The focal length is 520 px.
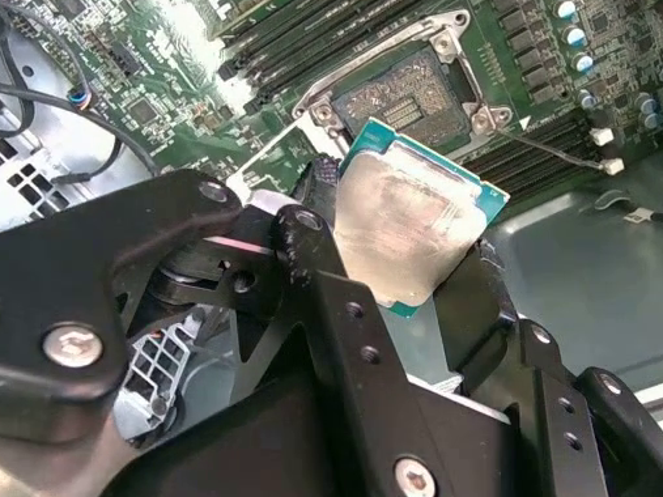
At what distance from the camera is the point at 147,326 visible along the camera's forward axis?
0.10 meters

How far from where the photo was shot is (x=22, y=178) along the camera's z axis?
309 mm

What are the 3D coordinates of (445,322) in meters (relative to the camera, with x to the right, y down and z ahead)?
(0.032, 0.021, 0.143)

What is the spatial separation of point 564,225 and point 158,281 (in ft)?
0.82

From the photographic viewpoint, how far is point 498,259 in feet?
0.48

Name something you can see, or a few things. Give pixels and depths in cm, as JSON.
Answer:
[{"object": "cpu", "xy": [411, 226], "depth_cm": 14.2}]

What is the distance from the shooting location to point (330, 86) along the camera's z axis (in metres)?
0.27

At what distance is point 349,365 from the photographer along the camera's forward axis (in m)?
0.07

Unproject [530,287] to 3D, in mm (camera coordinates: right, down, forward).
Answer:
(104, 20, 265)

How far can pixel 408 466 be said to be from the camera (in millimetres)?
63

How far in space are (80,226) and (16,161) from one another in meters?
0.28

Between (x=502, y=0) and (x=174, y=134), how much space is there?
0.18 meters

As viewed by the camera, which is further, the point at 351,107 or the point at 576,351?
the point at 351,107

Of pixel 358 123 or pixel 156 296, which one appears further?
pixel 358 123

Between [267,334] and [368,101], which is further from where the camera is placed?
[368,101]

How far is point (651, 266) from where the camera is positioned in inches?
9.12

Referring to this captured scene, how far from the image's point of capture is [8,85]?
268 mm

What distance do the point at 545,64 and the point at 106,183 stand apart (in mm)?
265
